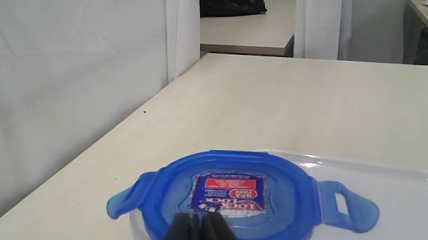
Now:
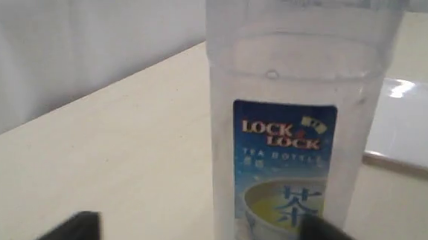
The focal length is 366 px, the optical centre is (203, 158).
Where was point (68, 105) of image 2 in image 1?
[10, 212]
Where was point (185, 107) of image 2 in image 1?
hidden
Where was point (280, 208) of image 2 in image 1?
out of view
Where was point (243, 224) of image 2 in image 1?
out of view
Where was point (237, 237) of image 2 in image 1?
out of view
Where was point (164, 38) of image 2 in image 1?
[97, 117]
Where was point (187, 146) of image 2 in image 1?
out of view
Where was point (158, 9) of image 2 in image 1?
[89, 94]
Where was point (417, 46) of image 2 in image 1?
[321, 106]
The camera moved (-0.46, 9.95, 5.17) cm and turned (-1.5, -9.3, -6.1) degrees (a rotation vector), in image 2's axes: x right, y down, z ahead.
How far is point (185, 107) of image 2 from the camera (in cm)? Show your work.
Match in image 1: hidden, so can't triangulate
Depth: about 45.0 cm
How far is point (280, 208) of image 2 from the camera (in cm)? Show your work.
Match in image 1: out of view, so can't triangulate
Depth: about 16.4 cm
